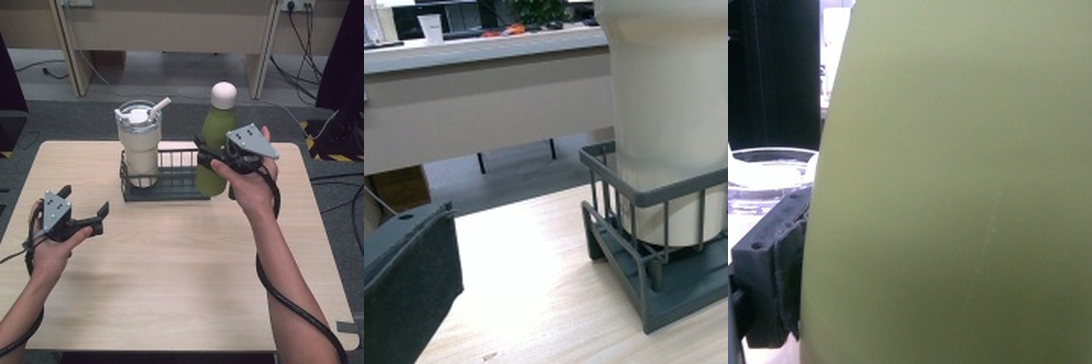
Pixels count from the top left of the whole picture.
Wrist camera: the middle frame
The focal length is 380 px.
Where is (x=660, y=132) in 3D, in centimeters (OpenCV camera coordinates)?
(6.5, -2.8, 21.0)

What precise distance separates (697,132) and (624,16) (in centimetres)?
7.4

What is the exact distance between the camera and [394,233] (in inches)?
3.17

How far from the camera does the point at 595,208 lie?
288mm

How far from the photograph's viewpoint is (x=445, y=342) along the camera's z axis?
0.266 m

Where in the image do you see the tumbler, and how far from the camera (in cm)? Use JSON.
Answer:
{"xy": [672, 87], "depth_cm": 19.7}

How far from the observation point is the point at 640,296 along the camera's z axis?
23.1cm

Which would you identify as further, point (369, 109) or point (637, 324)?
point (369, 109)

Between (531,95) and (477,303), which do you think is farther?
(531,95)

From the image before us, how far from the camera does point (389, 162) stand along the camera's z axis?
4.909ft

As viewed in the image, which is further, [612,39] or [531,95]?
[531,95]

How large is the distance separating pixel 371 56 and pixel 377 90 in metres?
0.107

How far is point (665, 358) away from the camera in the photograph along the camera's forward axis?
0.721ft

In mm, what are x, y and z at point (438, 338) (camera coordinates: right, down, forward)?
(-70, 105, 269)

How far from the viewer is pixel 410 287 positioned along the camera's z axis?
7.8cm

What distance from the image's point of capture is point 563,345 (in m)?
0.245

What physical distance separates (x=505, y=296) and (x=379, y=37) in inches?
59.67

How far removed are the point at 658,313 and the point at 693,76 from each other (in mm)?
147
